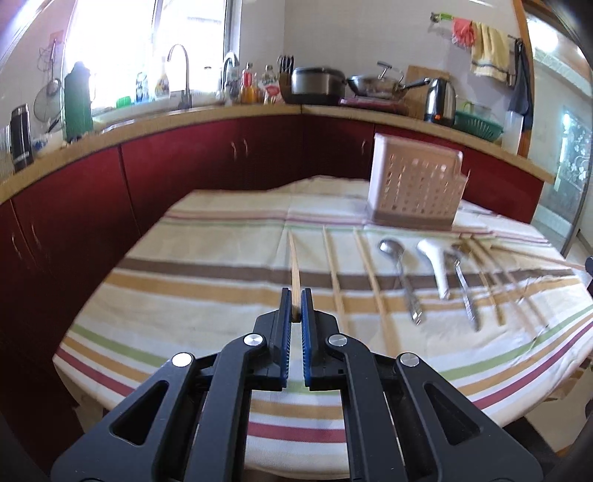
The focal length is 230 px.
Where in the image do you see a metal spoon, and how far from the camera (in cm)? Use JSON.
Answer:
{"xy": [400, 274], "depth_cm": 26.3}

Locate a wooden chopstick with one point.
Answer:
(294, 260)

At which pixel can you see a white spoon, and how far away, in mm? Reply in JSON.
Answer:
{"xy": [436, 267], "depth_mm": 264}

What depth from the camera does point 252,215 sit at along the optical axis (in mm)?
383

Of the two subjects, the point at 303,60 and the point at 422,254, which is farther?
the point at 303,60

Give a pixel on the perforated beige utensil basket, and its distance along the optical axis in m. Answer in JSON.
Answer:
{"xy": [415, 189], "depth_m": 0.332}

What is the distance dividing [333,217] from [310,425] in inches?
12.41

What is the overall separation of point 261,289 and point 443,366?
20.6 cm

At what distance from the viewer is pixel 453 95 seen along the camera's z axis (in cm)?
64.7

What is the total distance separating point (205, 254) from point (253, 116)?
61.7cm

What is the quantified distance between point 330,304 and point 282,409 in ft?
0.39

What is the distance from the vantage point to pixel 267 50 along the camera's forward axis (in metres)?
1.22

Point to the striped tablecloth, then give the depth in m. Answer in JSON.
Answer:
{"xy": [204, 260], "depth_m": 0.281}

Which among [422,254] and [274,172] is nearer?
[422,254]

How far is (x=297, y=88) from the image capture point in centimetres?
97.9

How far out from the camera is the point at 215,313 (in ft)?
0.69

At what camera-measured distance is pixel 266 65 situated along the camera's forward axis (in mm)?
1058

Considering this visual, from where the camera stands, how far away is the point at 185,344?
17.8 cm

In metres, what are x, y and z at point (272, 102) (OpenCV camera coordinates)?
(-0.129, -0.720, 1.046)

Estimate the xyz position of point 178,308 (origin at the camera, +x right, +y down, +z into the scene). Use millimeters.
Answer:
(-126, 73, 212)

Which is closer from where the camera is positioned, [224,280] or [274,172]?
[224,280]

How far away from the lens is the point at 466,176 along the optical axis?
635 millimetres
